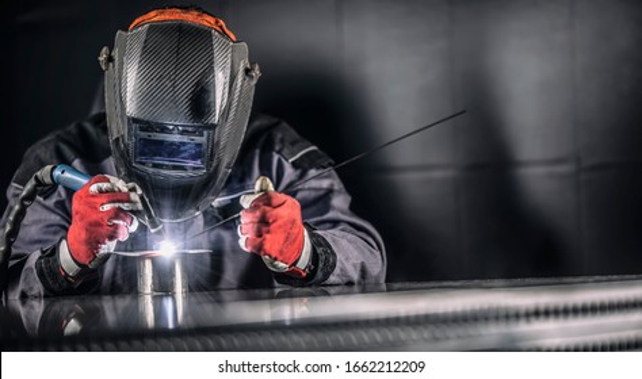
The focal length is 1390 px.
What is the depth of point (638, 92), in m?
2.35
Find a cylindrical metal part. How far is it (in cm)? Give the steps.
Location: (161, 275)
Edges: (138, 275), (186, 275)
Size in pixels = 186 - 138 = 48 px
Real size ≈ 6.8 cm
Distance = focal length * real size / size in pixels = 1390 * 6.8 / 48 = 196.9 cm
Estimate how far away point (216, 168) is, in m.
2.08
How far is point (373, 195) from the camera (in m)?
2.41
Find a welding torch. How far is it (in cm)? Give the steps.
Location: (83, 177)
Edges: (52, 169), (161, 222)
Size in pixels = sqrt((161 - 52)^2 + (222 - 169)^2) = 121 px
Real size ≈ 18.2 cm
Distance = focal length * real size / size in pixels = 1390 * 18.2 / 121 = 209.1 cm
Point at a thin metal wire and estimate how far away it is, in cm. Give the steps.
Location: (336, 167)
Edges: (187, 240), (463, 110)
Size in pixels = sqrt((463 - 187)^2 + (240 - 110)^2) = 305 px
Real size ≈ 45.8 cm
Distance = focal length * real size / size in pixels = 1390 * 45.8 / 305 = 208.7 cm
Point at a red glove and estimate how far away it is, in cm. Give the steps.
Location: (100, 217)
Edges: (76, 261), (119, 180)
Size in pixels = sqrt((119 - 76)^2 + (261 - 180)^2) = 92 px
Real size ≈ 13.3 cm
Distance = focal length * real size / size in pixels = 1390 * 13.3 / 92 = 200.9 cm
